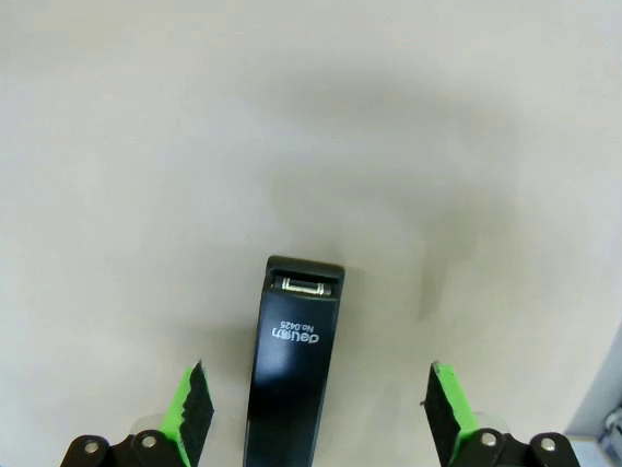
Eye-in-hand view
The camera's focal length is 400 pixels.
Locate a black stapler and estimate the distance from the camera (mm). (290,384), 136 mm
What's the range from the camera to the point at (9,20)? 142 mm
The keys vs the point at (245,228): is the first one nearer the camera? Not visible
